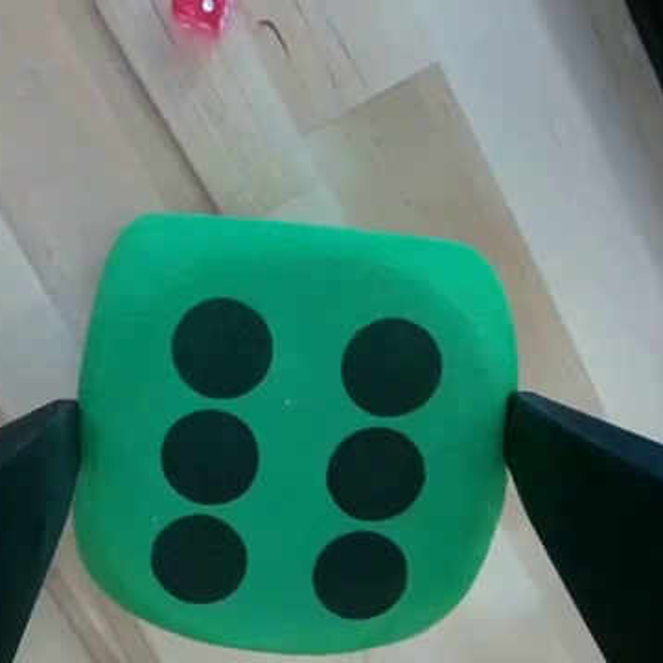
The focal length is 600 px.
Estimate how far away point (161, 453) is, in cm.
10.2
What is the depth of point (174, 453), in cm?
10.2
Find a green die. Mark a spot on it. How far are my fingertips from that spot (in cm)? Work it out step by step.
Where the fingertips would meet: pixel (306, 432), depth ≈ 10.9 cm
Green die: pixel (299, 374), depth ≈ 10.1 cm
Forward = object depth − fingertip depth = 10.1 − 10.9 = -0.8 cm
Right of the fingertips ≈ -0.2 cm
Down from the fingertips ≈ -1.1 cm
Straight-line distance = √(forward² + right² + down²) = √((-0.8)² + (-0.2)² + (-1.1)²) = 1.4 cm
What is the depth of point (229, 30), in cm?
16.7
